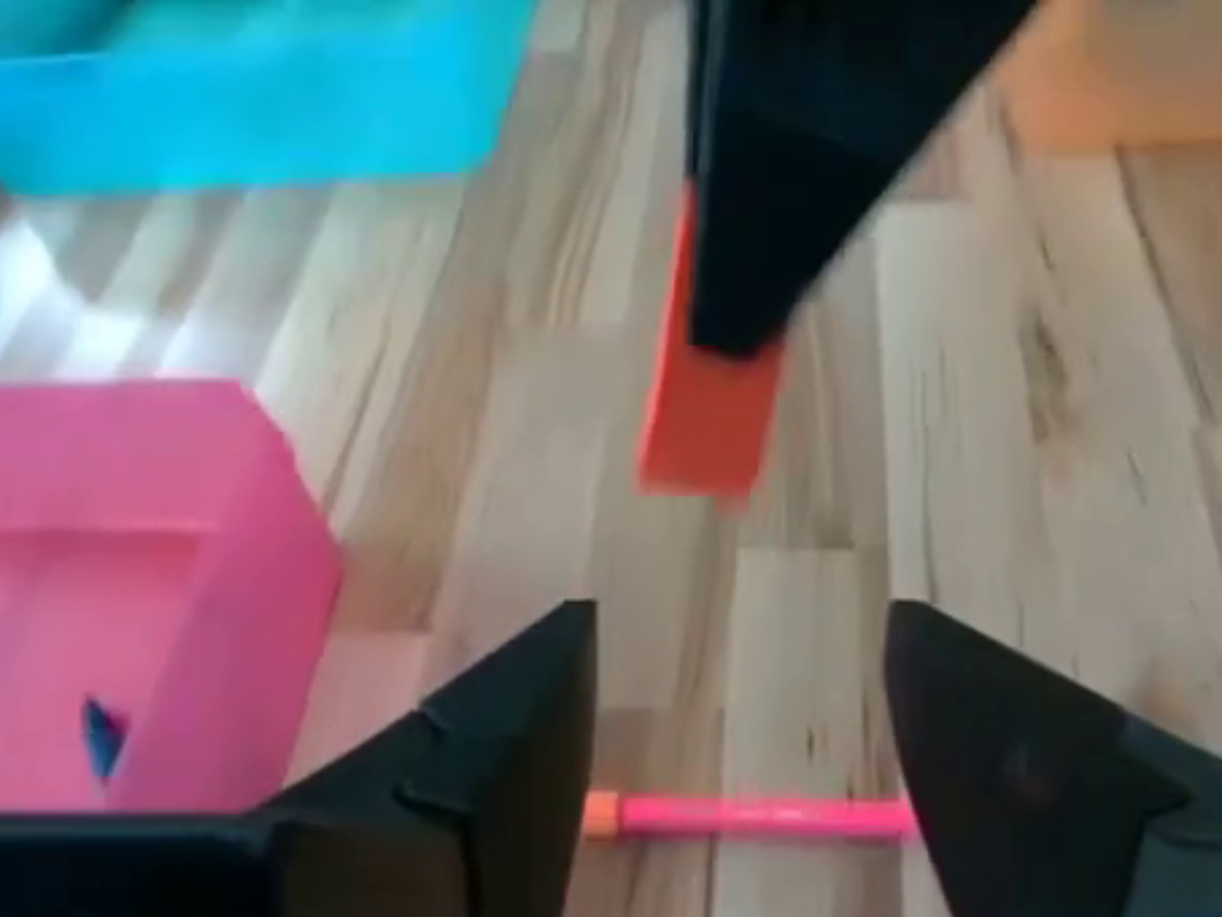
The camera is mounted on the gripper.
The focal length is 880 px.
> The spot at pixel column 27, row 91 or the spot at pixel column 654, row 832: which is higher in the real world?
spot at pixel column 27, row 91
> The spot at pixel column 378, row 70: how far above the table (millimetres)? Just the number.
45
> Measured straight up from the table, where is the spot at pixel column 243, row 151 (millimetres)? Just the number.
17
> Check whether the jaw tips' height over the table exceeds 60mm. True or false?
true
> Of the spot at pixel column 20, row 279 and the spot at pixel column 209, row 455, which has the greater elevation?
spot at pixel column 209, row 455
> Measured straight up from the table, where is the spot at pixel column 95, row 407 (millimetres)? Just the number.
60
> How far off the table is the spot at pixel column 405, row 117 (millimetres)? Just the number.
25
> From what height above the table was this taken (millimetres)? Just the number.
228
